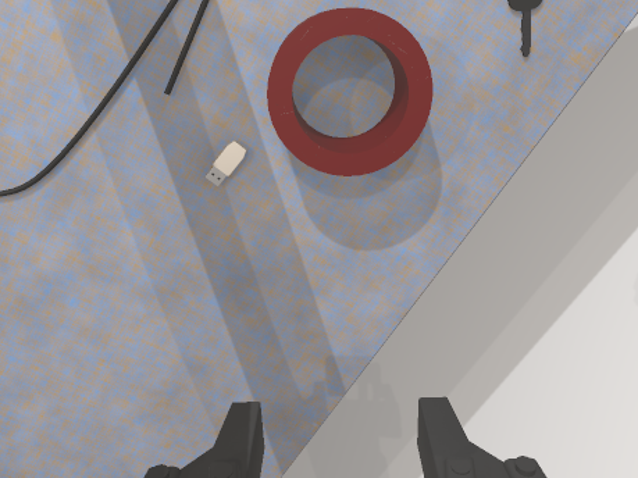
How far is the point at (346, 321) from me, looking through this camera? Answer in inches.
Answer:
Around 17.7 inches
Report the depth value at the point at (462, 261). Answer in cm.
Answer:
Around 109.5 centimeters
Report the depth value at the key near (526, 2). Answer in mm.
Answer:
Around 344 millimeters
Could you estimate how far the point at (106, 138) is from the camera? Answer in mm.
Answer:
Around 373 millimeters
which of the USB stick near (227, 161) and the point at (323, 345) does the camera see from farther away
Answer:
The point at (323, 345)
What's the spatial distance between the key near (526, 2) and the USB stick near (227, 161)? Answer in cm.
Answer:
Around 24.3 centimeters
